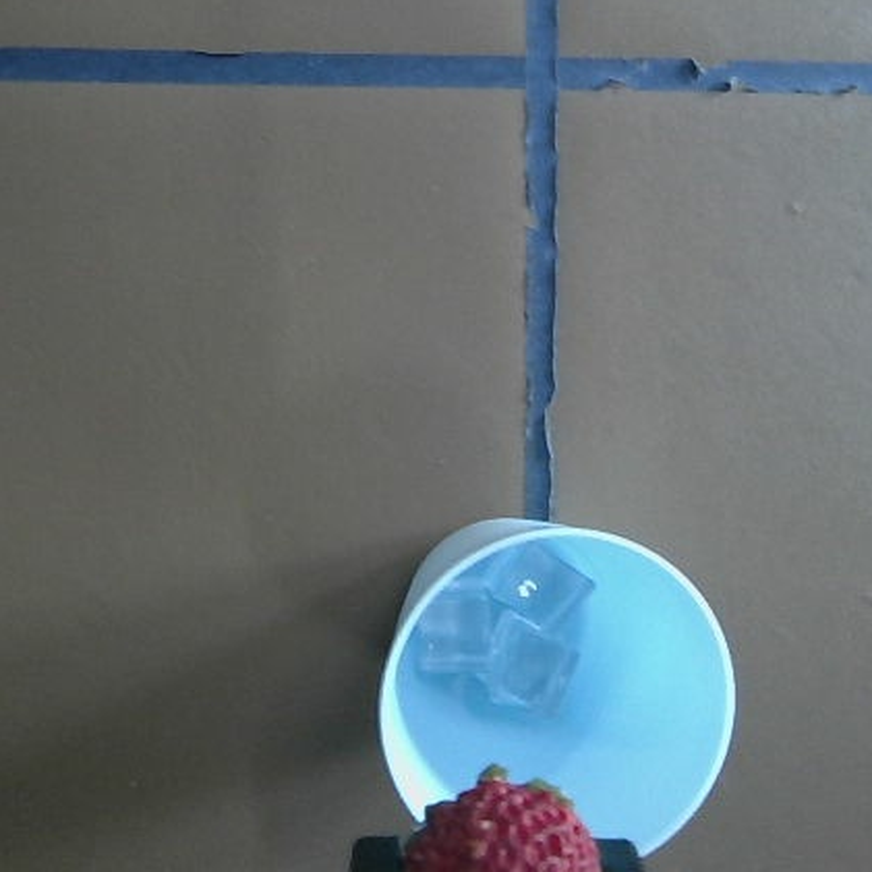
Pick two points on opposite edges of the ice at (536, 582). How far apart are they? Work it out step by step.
Physical span ≈ 1.9 cm
Opposite edges: (517, 611), (555, 557)
Span in pixels = √((555 − 517)² + (611 − 557)²) = 66 px
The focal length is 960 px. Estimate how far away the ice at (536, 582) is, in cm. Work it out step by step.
Distance = focal length × physical span / span in pixels = 960 × 1.9 / 66 = 27.6 cm
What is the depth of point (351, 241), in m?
0.285
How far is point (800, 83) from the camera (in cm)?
29.7
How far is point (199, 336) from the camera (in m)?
0.282
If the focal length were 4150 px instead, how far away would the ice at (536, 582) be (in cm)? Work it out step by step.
Distance = focal length × physical span / span in pixels = 4150 × 1.9 / 66 = 119.5 cm
